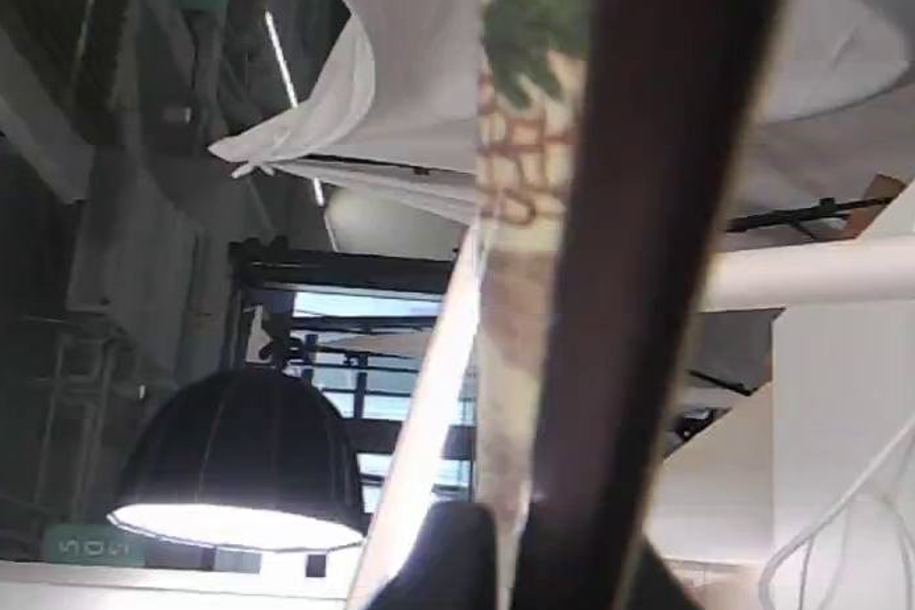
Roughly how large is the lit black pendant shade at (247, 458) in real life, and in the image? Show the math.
Actual size ≈ 66.2 cm
Opposite edges: (136, 445), (358, 471)
Size in pixels = √((358 - 136)² + (471 - 445)²) = 224 px
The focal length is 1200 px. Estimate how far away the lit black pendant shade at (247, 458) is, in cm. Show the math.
Depth = focal length · actual size / size in pixels = 1200 · 66.2 / 224 = 354.6 cm
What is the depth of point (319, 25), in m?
6.41
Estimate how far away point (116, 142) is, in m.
5.69
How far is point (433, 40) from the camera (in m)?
2.29
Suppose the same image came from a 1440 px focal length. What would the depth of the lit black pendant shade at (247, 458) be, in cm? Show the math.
Depth = focal length · actual size / size in pixels = 1440 · 66.2 / 224 = 425.6 cm
